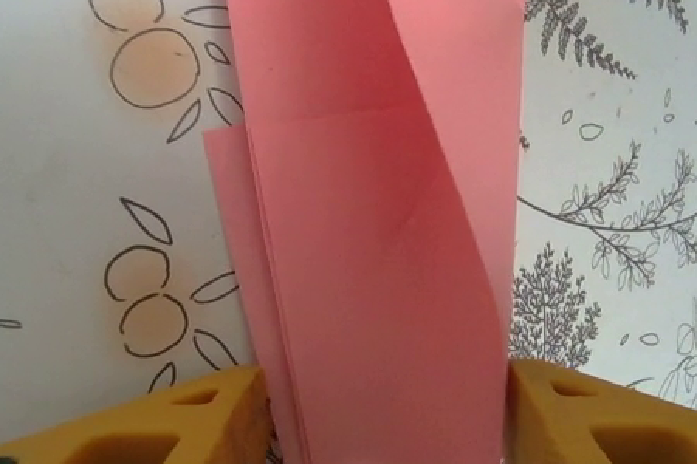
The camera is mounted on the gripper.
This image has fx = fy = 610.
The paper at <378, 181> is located 3 cm from the end effector's fingertips.
